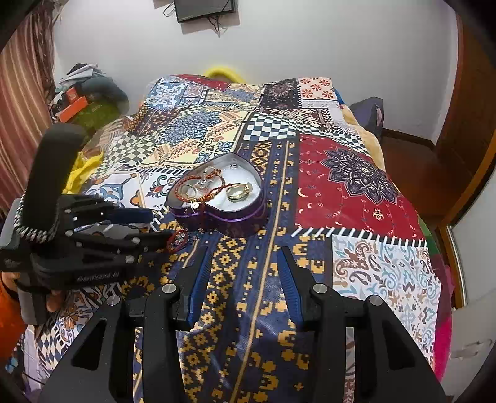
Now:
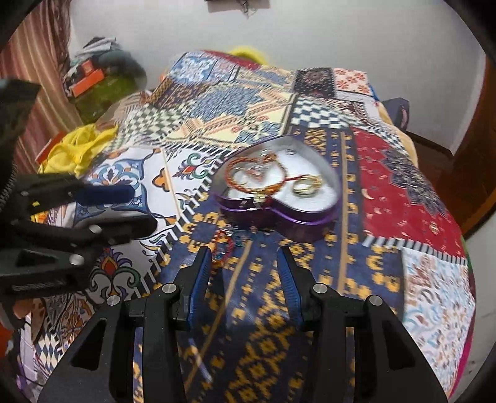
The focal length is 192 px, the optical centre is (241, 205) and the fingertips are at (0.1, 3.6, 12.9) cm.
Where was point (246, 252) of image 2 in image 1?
[194, 248]
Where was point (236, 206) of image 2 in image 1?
[182, 213]
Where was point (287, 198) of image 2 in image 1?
[224, 204]
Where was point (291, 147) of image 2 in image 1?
[234, 162]
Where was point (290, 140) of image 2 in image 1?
[233, 156]
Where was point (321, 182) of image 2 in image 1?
[249, 188]
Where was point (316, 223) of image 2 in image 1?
[239, 220]
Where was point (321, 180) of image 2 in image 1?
[250, 186]
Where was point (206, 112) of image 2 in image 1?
[174, 137]
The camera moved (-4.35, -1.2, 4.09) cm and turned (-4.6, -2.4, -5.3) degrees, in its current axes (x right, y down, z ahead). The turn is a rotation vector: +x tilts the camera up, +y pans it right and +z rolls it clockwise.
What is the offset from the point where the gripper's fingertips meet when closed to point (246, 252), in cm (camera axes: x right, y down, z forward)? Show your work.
In image 1: (194, 248)
Lens distortion: small
Corrected for the turn = (194, 248) rotated by (4.6, 2.4, 5.3) degrees = (200, 228)
Shift in x = 200 - 246 = -46 px
Pixels from centre = 200 - 241 = -41 px
Depth = (focal length × move right - pixels from centre × move ahead) / shift = (192 × (-4.35) - (-41) × 4.09) / (-46) = (-835.2 - (-167.69)) / (-46) = -667.51 / (-46) = 14.5 cm
Right of the camera ≈ 0.4 cm
Down from the camera ≈ 3.7 cm
Offset = (right, down, depth) - fingertips = (0.4, 3.7, 14.5) - (0.1, 3.6, 12.9) = (0.3, 0.1, 1.6) cm
Would closing now pinch that exact spot? no
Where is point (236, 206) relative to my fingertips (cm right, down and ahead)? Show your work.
In image 1: (182, 213)
Lens distortion: small
Corrected for the turn = (182, 213) rotated by (4.6, 2.4, 5.3) degrees = (191, 193)
Shift in x = 191 - 236 = -45 px
Pixels from centre = 191 - 241 = -50 px
Depth = (focal length × move right - pixels from centre × move ahead) / shift = (192 × (-4.35) - (-50) × 4.09) / (-45) = (-835.2 - (-204.5)) / (-45) = -630.7 / (-45) = 14.0 cm
Right of the camera = (x - centre x) × depth / focal length = (236 - 241) × 14.0 / 192 = -0.4 cm
Down from the camera = (y - centre y) × depth / focal length = (206 - 205) × 14.0 / 192 = 0.1 cm
Offset = (right, down, depth) - fingertips = (-0.4, 0.1, 14.0) - (0.1, 3.6, 12.9) = (-0.5, -3.5, 1.1) cm
Would closing now pinch that exact spot? no
